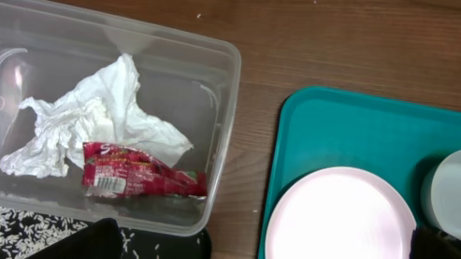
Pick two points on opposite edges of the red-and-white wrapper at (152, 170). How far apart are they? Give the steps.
Real size ~ 12.3 cm
Opposite edges: (84, 169), (201, 172)
Size in the image = sqrt((201 - 84)**2 + (172 - 169)**2) = 117 px
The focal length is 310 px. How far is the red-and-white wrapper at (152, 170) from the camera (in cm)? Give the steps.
Depth = focal length * real size / size in the image = 310 * 12.3 / 117 = 32.6 cm
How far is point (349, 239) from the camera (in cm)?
36.9
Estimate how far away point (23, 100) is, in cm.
35.7
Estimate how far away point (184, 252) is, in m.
0.35
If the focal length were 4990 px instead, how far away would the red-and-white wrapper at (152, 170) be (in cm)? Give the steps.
Depth = focal length * real size / size in the image = 4990 * 12.3 / 117 = 524.6 cm
